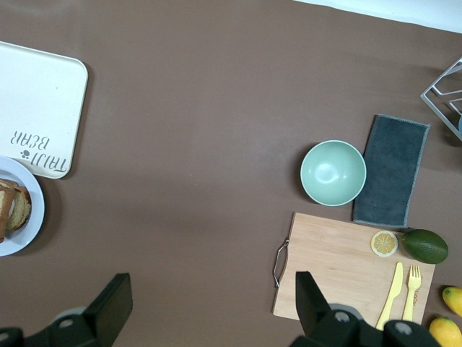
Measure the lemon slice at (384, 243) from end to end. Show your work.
True size ≈ 5.8 cm
Endpoints: (370, 243), (397, 243)
Size in the image = 397 - 370 = 27 px
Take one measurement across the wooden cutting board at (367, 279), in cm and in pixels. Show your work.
True size ≈ 32.3 cm
Endpoints: (286, 263), (428, 291)
Size in the image = sqrt((428 - 286)^2 + (291 - 263)^2) = 145 px
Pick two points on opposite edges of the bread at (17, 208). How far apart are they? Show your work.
True size ≈ 9.9 cm
Endpoints: (14, 182), (20, 228)
Size in the image = sqrt((20 - 14)^2 + (228 - 182)^2) = 46 px
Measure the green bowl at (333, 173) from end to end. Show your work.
True size ≈ 13.3 cm
Endpoints: (333, 140), (333, 205)
Size in the image = 205 - 140 = 65 px
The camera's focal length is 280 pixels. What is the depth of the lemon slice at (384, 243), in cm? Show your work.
Depth = focal length * true size / size in the image = 280 * 5.8 / 27 = 60.1 cm
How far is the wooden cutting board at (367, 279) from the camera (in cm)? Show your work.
Depth = focal length * true size / size in the image = 280 * 32.3 / 145 = 62.4 cm
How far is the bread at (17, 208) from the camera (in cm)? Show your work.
Depth = focal length * true size / size in the image = 280 * 9.9 / 46 = 60.3 cm
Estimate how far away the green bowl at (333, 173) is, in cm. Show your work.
Depth = focal length * true size / size in the image = 280 * 13.3 / 65 = 57.3 cm
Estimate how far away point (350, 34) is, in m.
0.596
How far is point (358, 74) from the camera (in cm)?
60.0
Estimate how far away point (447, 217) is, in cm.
61.4
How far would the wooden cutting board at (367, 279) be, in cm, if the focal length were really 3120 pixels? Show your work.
Depth = focal length * true size / size in the image = 3120 * 32.3 / 145 = 695.0 cm
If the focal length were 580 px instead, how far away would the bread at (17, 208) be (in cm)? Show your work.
Depth = focal length * true size / size in the image = 580 * 9.9 / 46 = 124.8 cm
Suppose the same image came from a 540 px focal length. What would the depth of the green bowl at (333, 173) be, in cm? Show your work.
Depth = focal length * true size / size in the image = 540 * 13.3 / 65 = 110.5 cm
